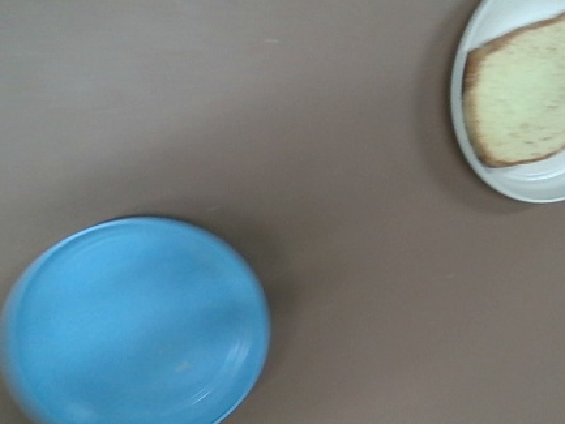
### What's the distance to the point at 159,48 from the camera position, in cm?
37.4 cm

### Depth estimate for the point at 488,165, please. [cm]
43.8 cm

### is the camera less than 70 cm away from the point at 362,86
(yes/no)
Yes

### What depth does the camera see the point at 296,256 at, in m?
0.432 m

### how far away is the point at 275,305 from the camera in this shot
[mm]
436 mm

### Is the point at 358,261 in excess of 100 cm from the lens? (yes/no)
No

